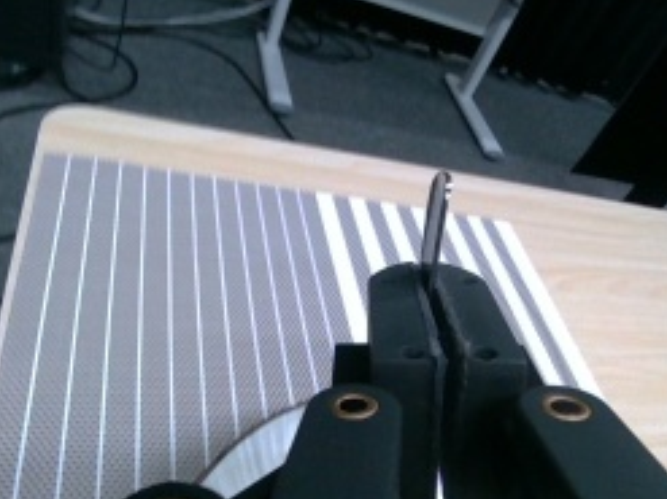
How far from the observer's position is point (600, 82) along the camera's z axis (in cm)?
266.9

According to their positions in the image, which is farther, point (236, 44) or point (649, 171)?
point (236, 44)

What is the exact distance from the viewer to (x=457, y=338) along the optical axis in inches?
3.27

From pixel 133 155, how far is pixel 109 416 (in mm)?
168

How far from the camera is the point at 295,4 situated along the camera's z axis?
2.211 metres

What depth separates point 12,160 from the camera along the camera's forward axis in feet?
4.093

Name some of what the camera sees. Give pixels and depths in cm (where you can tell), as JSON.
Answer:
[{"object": "thin handle", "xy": [438, 227]}, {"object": "striped mat", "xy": [163, 284], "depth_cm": 28.6}]

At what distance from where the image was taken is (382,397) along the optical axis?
7.2 cm

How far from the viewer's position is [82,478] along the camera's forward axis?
0.212 metres

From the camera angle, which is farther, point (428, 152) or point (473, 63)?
point (473, 63)

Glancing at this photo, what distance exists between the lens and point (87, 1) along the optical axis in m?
1.825

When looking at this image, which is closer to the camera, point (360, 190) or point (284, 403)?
point (284, 403)

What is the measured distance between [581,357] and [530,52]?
2.454 metres

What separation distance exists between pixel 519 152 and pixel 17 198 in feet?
5.177

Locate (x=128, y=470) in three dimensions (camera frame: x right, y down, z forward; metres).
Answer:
(-0.076, 0.082, 0.218)

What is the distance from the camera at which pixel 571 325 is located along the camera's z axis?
365mm

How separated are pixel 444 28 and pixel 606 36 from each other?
29.59 inches

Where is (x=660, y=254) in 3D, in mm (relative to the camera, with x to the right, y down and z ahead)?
(273, 4, 471)
